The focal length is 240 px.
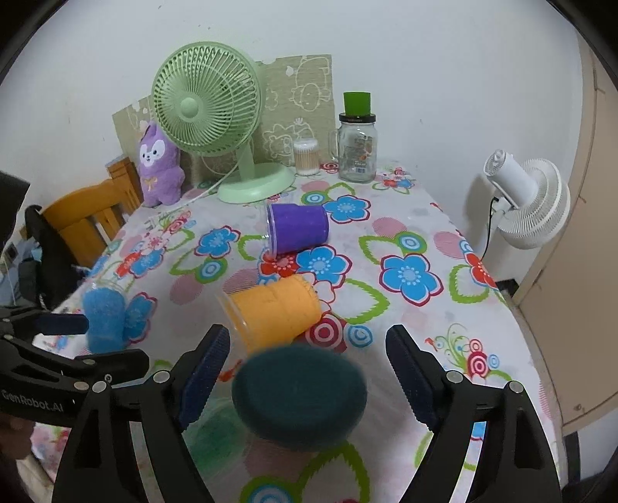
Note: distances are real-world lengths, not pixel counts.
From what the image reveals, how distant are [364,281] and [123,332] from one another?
315mm

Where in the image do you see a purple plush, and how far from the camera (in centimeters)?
(160,170), 45.1 centimeters

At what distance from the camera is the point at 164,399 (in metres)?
0.061

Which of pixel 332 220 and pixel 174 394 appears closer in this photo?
pixel 174 394

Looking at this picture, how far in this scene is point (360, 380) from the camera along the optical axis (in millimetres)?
98

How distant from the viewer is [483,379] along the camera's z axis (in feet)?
0.543

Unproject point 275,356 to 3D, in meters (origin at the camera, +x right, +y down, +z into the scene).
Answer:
(-0.015, 0.044, 0.108)

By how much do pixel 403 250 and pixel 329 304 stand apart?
0.134 metres

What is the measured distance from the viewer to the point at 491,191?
0.616 meters

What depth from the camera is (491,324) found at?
206 millimetres

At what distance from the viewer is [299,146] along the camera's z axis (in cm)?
47.2

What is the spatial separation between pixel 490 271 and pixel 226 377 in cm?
124.0

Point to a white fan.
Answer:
(529, 201)

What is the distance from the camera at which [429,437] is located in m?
0.141

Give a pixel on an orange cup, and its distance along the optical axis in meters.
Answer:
[276,313], 0.190 meters

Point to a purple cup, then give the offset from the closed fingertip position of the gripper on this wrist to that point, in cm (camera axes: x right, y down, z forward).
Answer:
(299,228), offset (-1.0, -8.0, 15.8)

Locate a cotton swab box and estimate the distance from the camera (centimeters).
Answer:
(307, 157), 48.5 centimeters

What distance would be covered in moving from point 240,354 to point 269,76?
554mm

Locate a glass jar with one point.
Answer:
(357, 151)

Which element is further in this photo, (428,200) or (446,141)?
(446,141)

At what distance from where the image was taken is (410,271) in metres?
0.280

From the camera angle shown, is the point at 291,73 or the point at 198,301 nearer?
the point at 198,301

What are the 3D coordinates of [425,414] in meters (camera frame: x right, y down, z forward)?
(0.043, 0.055, 0.066)
